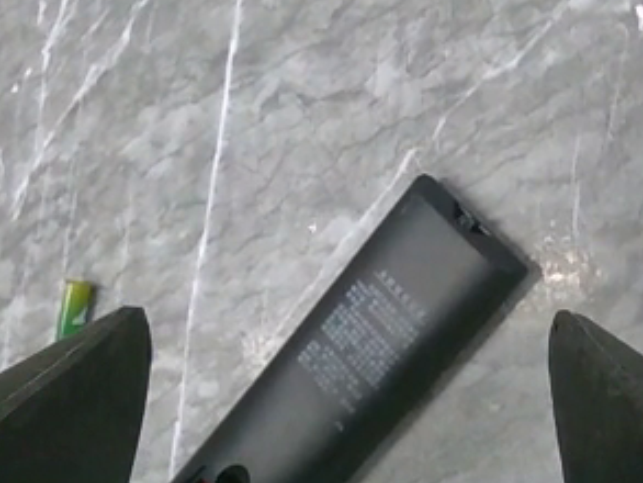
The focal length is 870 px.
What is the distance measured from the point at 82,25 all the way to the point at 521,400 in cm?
25.1

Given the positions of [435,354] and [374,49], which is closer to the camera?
[435,354]

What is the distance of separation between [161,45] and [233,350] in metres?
0.129

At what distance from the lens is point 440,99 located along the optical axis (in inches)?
11.24

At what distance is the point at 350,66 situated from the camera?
1.004 feet

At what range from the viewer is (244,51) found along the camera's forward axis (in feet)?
1.090

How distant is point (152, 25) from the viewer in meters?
0.360

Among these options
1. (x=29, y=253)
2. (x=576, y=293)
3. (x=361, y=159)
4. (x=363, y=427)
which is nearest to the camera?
(x=576, y=293)

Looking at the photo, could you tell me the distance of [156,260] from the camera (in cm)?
34.7

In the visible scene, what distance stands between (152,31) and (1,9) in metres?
0.101

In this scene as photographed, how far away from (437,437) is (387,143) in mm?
99

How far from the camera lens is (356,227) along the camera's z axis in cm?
29.9

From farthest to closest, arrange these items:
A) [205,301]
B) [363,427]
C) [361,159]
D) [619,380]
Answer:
[205,301] > [361,159] > [363,427] > [619,380]

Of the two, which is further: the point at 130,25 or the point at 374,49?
the point at 130,25

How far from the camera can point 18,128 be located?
400 mm

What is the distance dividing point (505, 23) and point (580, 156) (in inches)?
2.04

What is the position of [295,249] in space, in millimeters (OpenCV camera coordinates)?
(-9, 3, 312)

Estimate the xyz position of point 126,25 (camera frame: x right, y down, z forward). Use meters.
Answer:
(-0.082, -0.092, 0.368)

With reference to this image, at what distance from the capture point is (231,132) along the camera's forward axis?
1.090 ft

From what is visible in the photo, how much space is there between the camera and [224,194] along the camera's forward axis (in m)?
0.332

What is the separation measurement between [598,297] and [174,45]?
198 mm

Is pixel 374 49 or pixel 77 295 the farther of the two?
pixel 77 295

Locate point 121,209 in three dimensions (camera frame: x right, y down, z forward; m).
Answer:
(-0.082, -0.013, 0.360)
